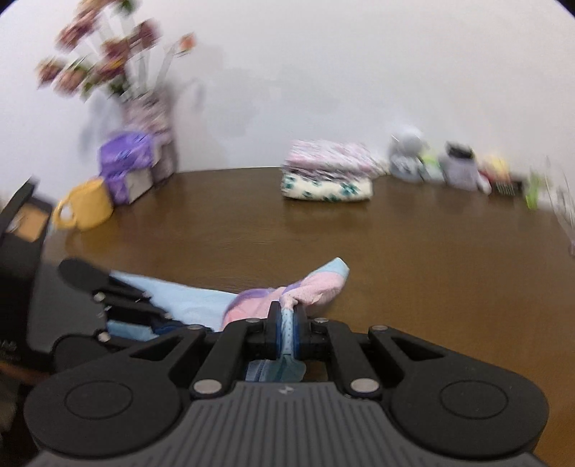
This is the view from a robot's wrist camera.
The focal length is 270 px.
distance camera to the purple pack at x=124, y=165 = 495 mm
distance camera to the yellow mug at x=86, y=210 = 436 mm
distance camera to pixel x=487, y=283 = 283 mm
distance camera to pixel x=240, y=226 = 430 mm
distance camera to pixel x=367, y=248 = 364 mm
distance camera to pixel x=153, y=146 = 525 mm
